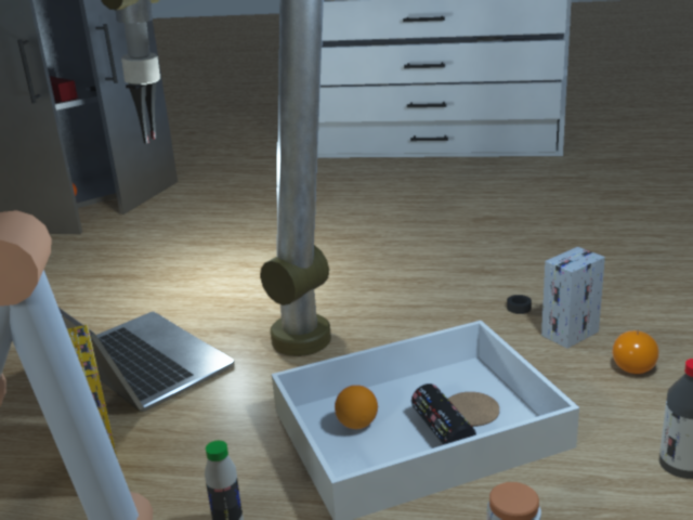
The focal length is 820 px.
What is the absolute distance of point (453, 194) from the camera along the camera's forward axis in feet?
7.502

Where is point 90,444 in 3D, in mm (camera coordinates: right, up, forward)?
(-266, -192, 848)

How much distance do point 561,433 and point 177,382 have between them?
680mm

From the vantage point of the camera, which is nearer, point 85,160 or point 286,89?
point 286,89

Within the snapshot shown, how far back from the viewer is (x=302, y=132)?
1.369 meters

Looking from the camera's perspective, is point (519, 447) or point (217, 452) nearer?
point (217, 452)

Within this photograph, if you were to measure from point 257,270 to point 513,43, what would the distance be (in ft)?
3.235

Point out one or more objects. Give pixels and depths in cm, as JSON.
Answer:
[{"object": "box", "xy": [572, 296], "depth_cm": 148.4}, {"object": "bottle", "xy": [222, 483], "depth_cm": 111.2}, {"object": "laptop", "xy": [152, 359], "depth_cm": 156.1}, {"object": "can", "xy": [441, 415], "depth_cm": 127.9}]

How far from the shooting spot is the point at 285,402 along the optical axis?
1312mm

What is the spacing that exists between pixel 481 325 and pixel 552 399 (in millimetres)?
228

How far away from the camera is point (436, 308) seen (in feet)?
5.579

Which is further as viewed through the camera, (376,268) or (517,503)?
(376,268)

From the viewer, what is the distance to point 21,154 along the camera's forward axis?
2.110 metres

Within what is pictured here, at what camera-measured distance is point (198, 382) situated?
4.896 feet

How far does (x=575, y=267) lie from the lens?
147.6cm

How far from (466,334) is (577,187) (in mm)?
957

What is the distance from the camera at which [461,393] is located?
4.616 ft

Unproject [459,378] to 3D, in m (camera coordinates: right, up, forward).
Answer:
(0.202, -0.211, 1.456)
